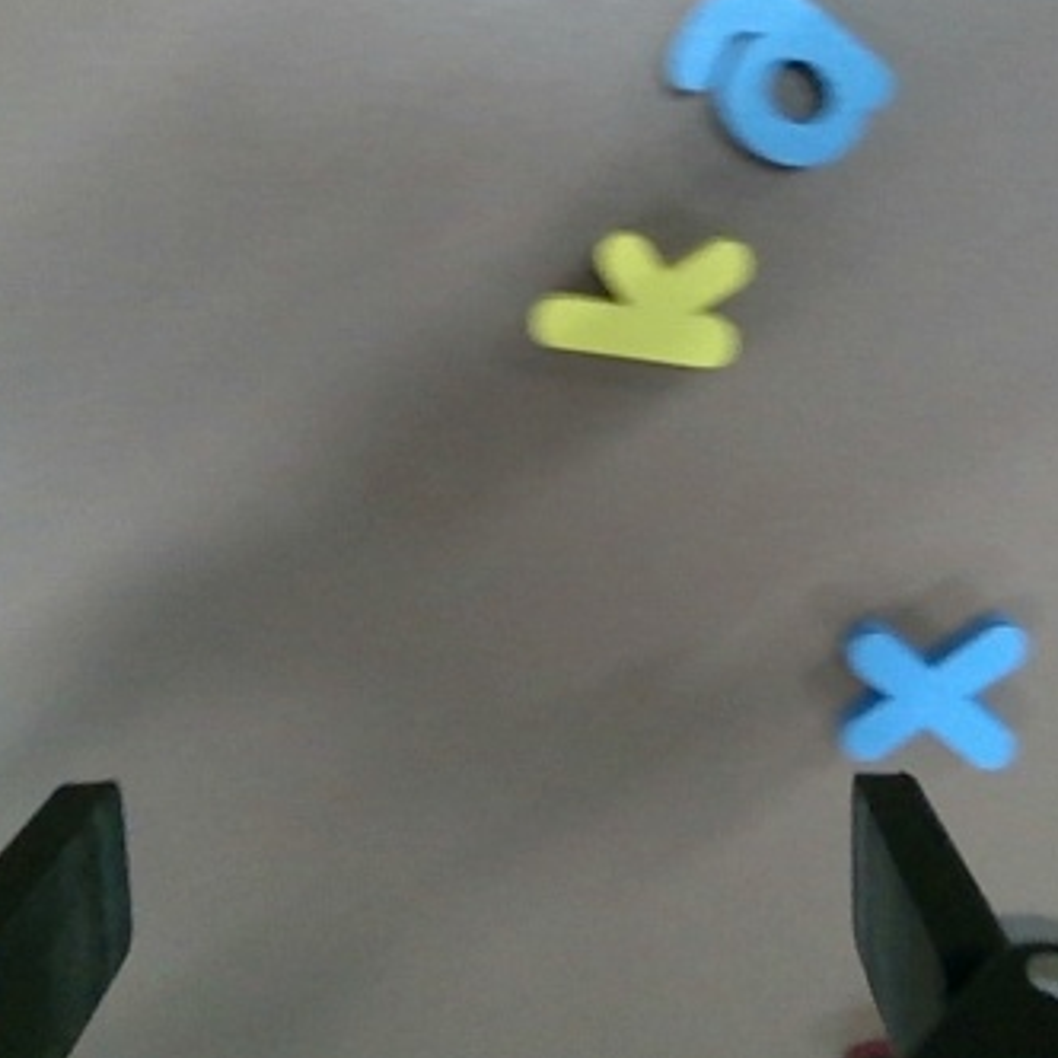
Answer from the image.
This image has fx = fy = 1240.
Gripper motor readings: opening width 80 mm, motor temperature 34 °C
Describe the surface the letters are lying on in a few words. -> A plain greyish-brown surface
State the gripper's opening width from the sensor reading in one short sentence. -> The gripper's opening width is 80 mm.
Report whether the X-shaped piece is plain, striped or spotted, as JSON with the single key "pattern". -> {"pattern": "plain"}
need width of the blue letter seen at (x=782, y=74) -> 0.034 metres
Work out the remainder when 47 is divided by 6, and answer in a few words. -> The remainder is 5
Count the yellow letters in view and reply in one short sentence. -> There is one yellow letter.
